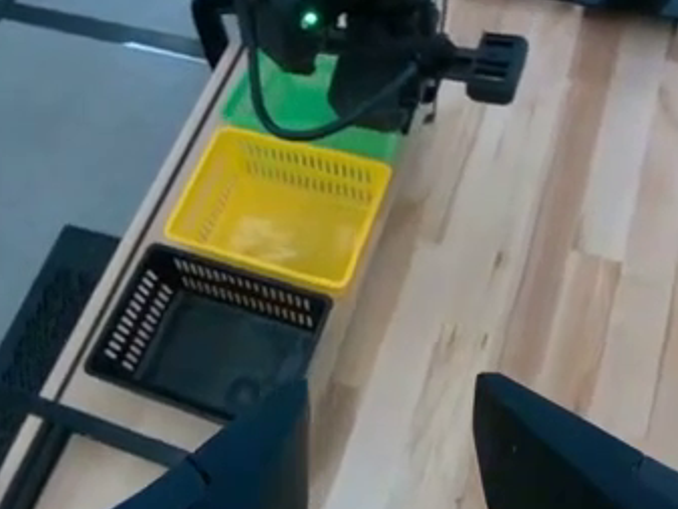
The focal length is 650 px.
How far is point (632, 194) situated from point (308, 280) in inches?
12.86

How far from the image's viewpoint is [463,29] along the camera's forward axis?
2.352 ft

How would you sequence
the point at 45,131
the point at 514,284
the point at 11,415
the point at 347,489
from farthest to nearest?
the point at 45,131, the point at 11,415, the point at 514,284, the point at 347,489

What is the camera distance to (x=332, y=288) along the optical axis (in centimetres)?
47.3

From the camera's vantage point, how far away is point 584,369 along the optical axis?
530 millimetres

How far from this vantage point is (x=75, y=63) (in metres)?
1.971

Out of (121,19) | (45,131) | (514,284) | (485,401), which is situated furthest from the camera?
(121,19)

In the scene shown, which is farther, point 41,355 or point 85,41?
point 85,41

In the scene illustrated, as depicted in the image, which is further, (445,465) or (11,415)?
(11,415)

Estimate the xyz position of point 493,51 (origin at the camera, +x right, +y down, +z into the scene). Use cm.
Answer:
(10.9, -14.3, 46.9)

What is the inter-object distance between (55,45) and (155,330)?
179.1 cm

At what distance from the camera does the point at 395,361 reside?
54.9 centimetres

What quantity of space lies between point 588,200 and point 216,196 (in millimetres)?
337

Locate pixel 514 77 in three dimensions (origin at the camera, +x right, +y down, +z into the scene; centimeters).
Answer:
(12.0, -12.1, 45.5)

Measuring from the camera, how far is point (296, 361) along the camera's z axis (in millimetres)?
519

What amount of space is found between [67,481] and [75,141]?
4.873 ft

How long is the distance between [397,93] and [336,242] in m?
0.176

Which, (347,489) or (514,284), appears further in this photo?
(514,284)

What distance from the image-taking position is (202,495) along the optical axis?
64 millimetres

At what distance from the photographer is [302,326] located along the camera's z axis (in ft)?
1.724

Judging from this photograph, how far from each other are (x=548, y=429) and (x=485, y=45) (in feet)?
1.424

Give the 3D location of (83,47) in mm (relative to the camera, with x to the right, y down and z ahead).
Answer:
(-778, -628, 2002)

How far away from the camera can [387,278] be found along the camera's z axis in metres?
0.586
